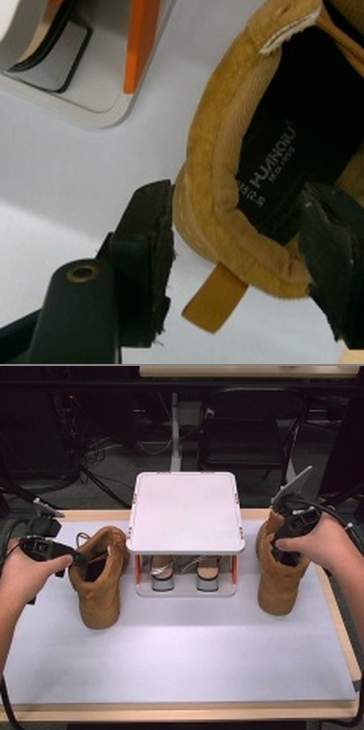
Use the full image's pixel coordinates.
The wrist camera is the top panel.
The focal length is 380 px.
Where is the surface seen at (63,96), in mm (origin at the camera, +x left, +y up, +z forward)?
(80, 58, 264)

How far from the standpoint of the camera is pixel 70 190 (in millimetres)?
277

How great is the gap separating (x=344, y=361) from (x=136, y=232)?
10.93 inches

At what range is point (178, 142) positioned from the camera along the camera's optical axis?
272mm

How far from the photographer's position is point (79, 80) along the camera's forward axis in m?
0.262

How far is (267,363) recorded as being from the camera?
0.925 ft

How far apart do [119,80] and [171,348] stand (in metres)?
0.200

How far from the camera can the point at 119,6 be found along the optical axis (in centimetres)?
25.8

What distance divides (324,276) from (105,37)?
0.230 meters

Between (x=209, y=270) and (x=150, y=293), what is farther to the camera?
(x=209, y=270)

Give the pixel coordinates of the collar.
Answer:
[218, 230]

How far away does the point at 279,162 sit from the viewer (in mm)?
252

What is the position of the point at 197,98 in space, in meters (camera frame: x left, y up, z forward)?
(-0.012, 0.059, 0.270)

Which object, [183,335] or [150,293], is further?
[183,335]

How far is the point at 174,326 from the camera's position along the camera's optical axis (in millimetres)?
282

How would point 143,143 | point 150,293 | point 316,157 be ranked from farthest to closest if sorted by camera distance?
1. point 143,143
2. point 316,157
3. point 150,293

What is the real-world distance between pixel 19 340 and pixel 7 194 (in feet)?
0.771

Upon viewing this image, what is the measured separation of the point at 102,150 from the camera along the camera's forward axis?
0.274 meters
